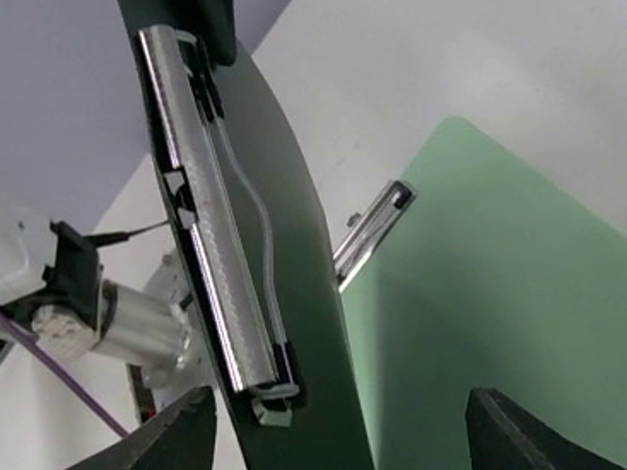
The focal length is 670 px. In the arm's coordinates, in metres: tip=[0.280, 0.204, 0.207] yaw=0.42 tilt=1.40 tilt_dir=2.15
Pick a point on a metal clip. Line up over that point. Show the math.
Metal clip: at (212, 226)
Where the gripper would land: (339, 404)
Error right in the picture ≈ -0.001 m
Error up in the picture ≈ 0.029 m
Picture right, in the arm's axes = (cos(yaw), sin(yaw)) = (cos(0.42), sin(0.42)) = (0.913, 0.408)
Picture up, in the arm's axes = (-sin(yaw), cos(yaw)) = (-0.408, 0.913)
Move = error right × picture right + error up × picture up = -0.001 × (0.913, 0.408) + 0.029 × (-0.408, 0.913) = (-0.013, 0.026) m
New position = tip + move = (0.280, 0.204) + (-0.013, 0.026) = (0.267, 0.230) m
Distance to move = √((-0.013)² + 0.026²) = 0.029 m
Lined up before moving (within 0.02 m)? 0.029 ≥ 0.02, so no
